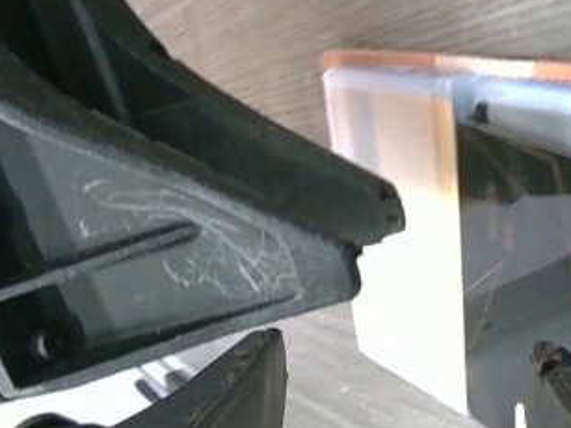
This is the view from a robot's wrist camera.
What's the depth to the point at (155,350)? Tell me briefly.
Answer: Around 179 millimeters.
Between the point at (155,350) and the point at (192,239), how far is it? Tell me briefly.
Answer: Approximately 26 millimeters.
Distance of the point at (164,274) from the lens? Tell me briefly.
Answer: Estimated at 179 millimeters.
